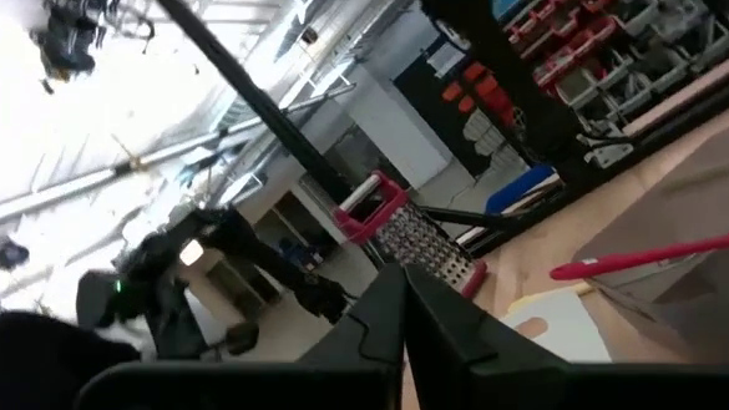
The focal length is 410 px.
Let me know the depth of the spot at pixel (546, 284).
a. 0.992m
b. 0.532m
b
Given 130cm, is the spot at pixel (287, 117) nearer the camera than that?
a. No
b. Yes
b
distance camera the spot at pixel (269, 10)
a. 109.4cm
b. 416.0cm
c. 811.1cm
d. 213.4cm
b
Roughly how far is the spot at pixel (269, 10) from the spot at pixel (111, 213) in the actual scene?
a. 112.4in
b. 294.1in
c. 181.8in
a
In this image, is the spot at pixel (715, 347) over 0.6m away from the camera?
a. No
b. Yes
a
